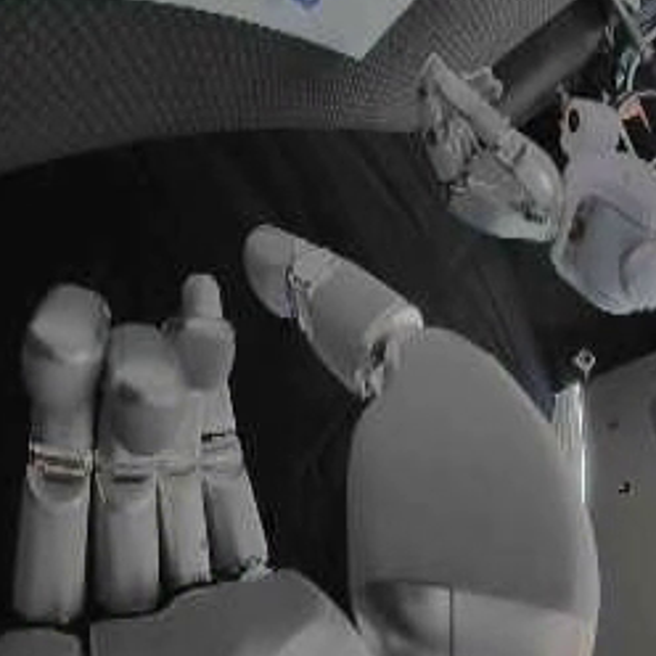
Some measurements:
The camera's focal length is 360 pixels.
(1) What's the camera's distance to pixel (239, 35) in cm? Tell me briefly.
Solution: Close to 22.0 cm.
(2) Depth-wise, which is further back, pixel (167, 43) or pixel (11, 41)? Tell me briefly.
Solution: Looks like pixel (167, 43).
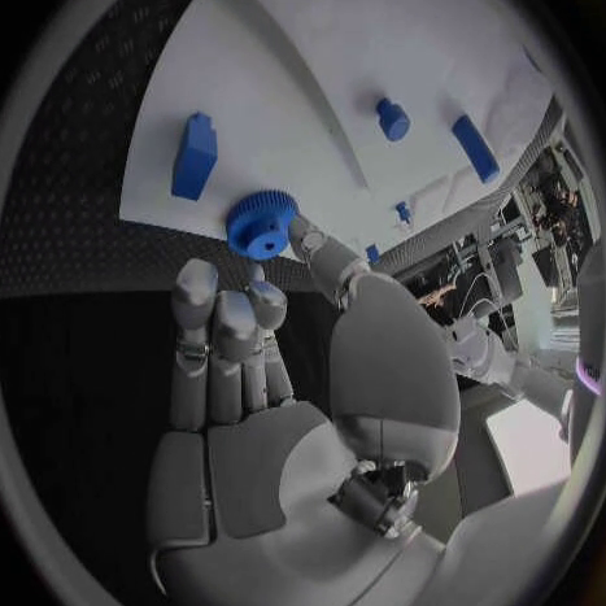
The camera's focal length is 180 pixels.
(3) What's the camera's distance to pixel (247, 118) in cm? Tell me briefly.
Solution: Close to 6.2 cm.
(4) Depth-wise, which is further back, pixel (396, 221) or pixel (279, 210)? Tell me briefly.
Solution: Looks like pixel (396, 221).
